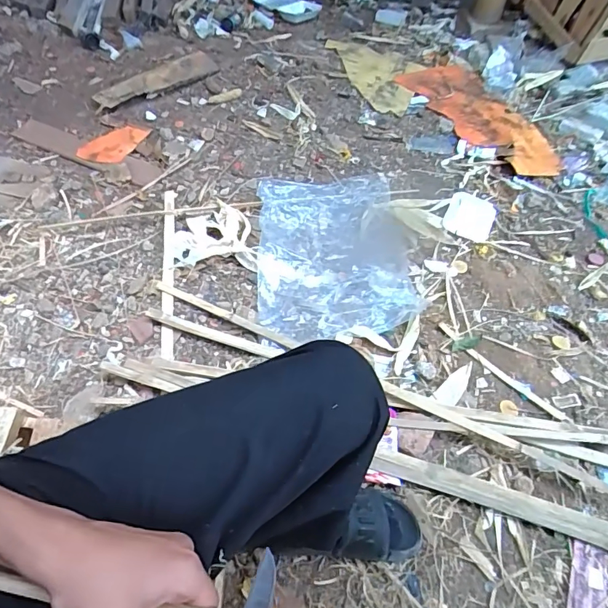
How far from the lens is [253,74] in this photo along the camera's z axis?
1549 millimetres

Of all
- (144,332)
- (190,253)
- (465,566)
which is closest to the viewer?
(465,566)

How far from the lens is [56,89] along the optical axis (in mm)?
1470

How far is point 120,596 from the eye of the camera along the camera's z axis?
284 mm

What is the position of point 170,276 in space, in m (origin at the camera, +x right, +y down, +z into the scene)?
(-0.312, -0.065, 1.050)

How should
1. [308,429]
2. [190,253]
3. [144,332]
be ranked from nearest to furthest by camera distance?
1. [308,429]
2. [144,332]
3. [190,253]

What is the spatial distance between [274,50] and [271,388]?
1.65m

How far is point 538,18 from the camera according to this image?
5.333 ft

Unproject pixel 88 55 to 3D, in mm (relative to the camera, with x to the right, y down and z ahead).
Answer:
(-740, -852, 1544)

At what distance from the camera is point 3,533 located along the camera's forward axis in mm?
278

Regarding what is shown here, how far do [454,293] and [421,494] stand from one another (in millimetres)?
468

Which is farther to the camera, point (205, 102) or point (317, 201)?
point (205, 102)

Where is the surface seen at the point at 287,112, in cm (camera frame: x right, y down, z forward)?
(-5.4, -61.5, 144.3)

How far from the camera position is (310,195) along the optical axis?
1211 millimetres

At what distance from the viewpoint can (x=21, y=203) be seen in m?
1.17

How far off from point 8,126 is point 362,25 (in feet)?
4.23

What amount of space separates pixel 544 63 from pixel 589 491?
1.34 metres

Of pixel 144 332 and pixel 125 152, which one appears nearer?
pixel 144 332

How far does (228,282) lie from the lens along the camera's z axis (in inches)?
41.56

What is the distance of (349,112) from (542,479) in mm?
1173

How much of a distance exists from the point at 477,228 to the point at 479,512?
69.4 cm

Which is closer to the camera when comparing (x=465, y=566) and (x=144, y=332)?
(x=465, y=566)

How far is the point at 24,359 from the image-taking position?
2.970 ft
